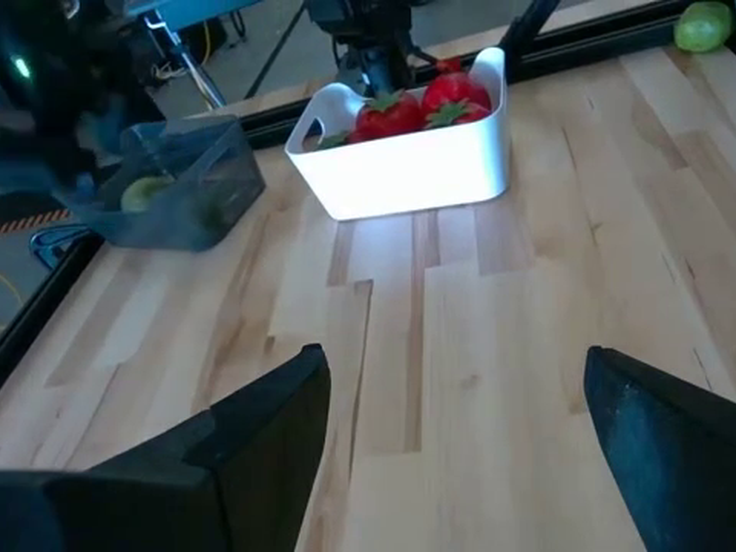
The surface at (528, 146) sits 47 centimetres from the camera.
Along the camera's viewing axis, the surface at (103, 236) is 59 centimetres out.
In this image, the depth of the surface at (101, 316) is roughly 52 centimetres.
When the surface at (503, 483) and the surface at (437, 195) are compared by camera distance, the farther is the surface at (437, 195).
